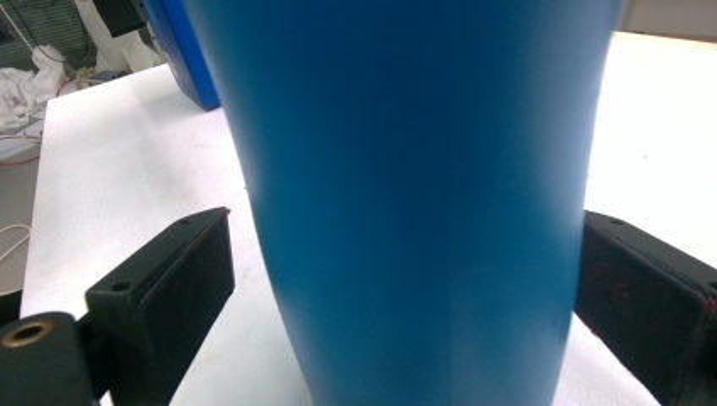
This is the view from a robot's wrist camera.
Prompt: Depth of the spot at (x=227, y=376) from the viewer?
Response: 166 mm

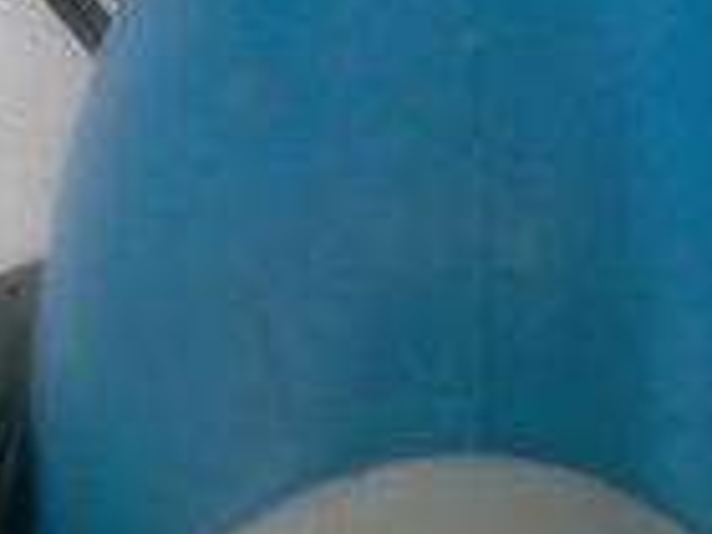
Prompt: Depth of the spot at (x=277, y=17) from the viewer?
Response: 80 mm

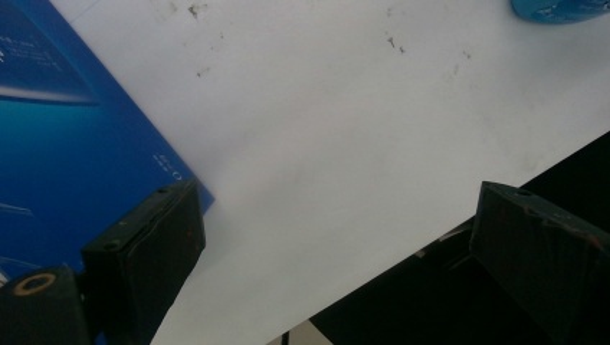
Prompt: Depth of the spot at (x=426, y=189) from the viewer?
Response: 281 mm

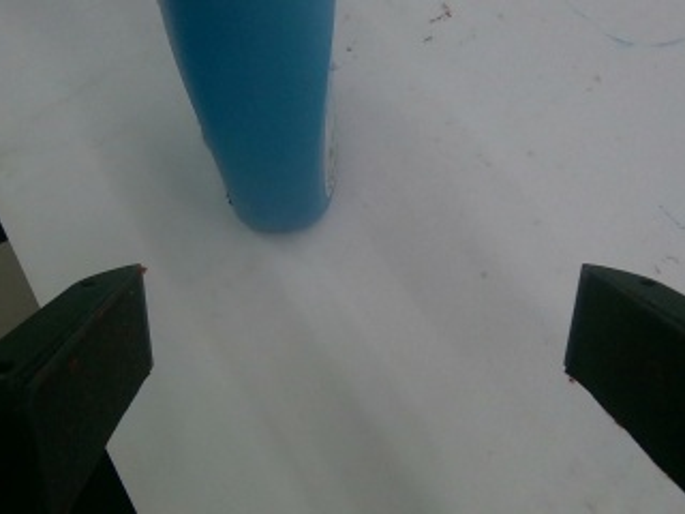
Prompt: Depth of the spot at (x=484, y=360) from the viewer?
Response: 277 mm

